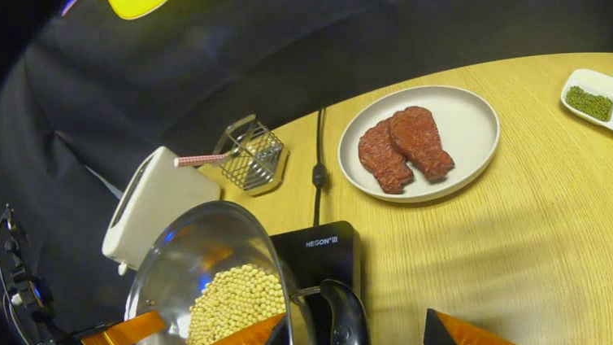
Prompt: From where the camera is, is the spot at pixel <472, 198> the more distant one compared to the spot at pixel <263, 118>? Write 1 for yes and 0 for no.
Response: 0

Prompt: Estimate depth: the spot at pixel <188, 151>.
Response: I'd say 59.4 centimeters.

Prompt: which one is more distant the spot at pixel <154, 291> or the spot at pixel <165, 112>
Response: The spot at pixel <165, 112> sits farther back.

Prompt: Say which is nearer to the lens: the spot at pixel <397, 330> or the spot at pixel <427, 28>.
Response: The spot at pixel <397, 330> is in front.

Prompt: I need the actual distance from the spot at pixel <472, 198> to the spot at pixel <154, 291>, not the on-screen one.
Response: That's roughly 37.6 centimeters.

Prompt: Estimate the true distance between the spot at pixel <427, 28> and the spot at pixel <188, 151>.
Response: Just about 57.9 centimeters.

